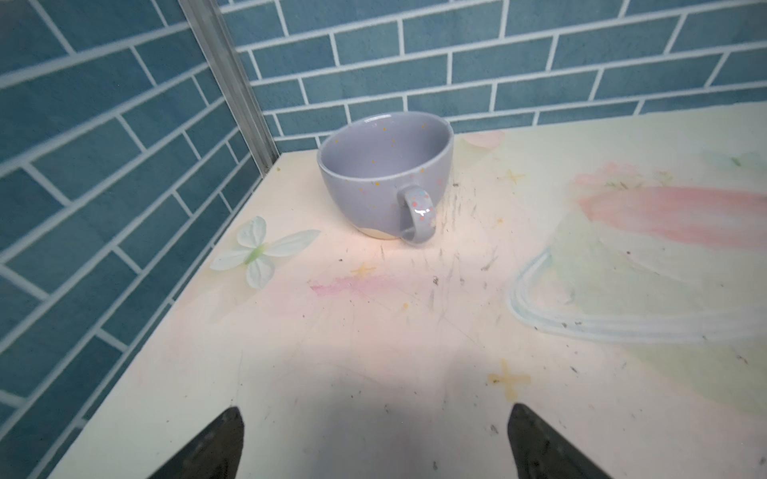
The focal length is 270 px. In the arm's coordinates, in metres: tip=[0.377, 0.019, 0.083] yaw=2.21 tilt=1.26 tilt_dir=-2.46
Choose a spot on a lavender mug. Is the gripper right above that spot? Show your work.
Lavender mug: pixel (386, 178)
Going straight down, the gripper lands at: (389, 468)
Gap right in the image ≈ 0.012 m
Gap up in the image ≈ 0.144 m
Image right, in the arm's axes = (cos(yaw), sin(yaw)) = (cos(2.21), sin(2.21)) = (-0.597, 0.803)
Image up, in the arm's axes = (-sin(yaw), cos(yaw)) = (-0.803, -0.597)
Move = gap right × image right + gap up × image up = 0.012 × (-0.597, 0.803) + 0.144 × (-0.803, -0.597) = (-0.123, -0.076) m
New position = tip + move = (0.377, 0.019) + (-0.123, -0.076) = (0.254, -0.057) m
Length of the move = √((-0.123)² + (-0.076)²) = 0.145 m
Lined up (within 0.02 m)? 0.145 ≥ 0.02, so no
